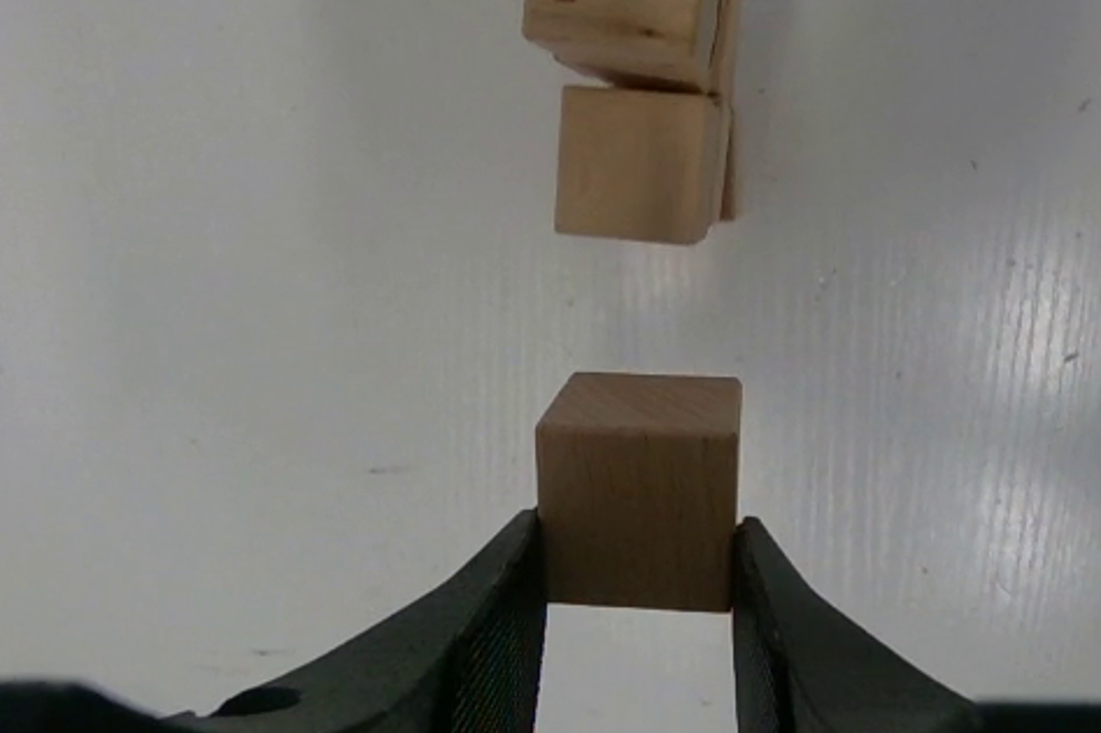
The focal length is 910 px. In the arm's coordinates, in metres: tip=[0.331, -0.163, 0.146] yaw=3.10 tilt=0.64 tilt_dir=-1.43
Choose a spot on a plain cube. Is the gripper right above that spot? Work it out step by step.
Plain cube: at (638, 494)
Where the gripper would land: (640, 535)
Error right in the image ≈ 0.002 m
Error up in the image ≈ 0.010 m
Image right, in the arm's axes = (cos(yaw), sin(yaw)) = (cos(3.10), sin(3.10)) = (-0.999, 0.042)
Image up, in the arm's axes = (-sin(yaw), cos(yaw)) = (-0.042, -0.999)
Move = error right * image right + error up * image up = 0.002 * (-0.999, 0.042) + 0.010 * (-0.042, -0.999) = (-0.002, -0.010) m
Goal = tip + move = (0.331, -0.163) + (-0.002, -0.010) = (0.329, -0.173) m
Length of the move = sqrt((-0.002)^2 + (-0.010)^2) = 0.010 m
Lined up (within 0.02 m)? 0.010 < 0.02, so yes
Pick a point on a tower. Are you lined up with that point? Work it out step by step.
Tower: at (629, 61)
Where the gripper would land: (640, 535)
Error right in the image ≈ -0.007 m
Error up in the image ≈ 0.077 m
Image right, in the arm's axes = (cos(yaw), sin(yaw)) = (cos(3.10), sin(3.10)) = (-0.999, 0.042)
Image up, in the arm's axes = (-sin(yaw), cos(yaw)) = (-0.042, -0.999)
Move = error right * image right + error up * image up = -0.007 * (-0.999, 0.042) + 0.077 * (-0.042, -0.999) = (0.004, -0.077) m
Goal = tip + move = (0.331, -0.163) + (0.004, -0.077) = (0.335, -0.240) m
Length of the move = sqrt(0.004^2 + (-0.077)^2) = 0.077 m
Lined up (within 0.02 m)? 0.077 >= 0.02, so no
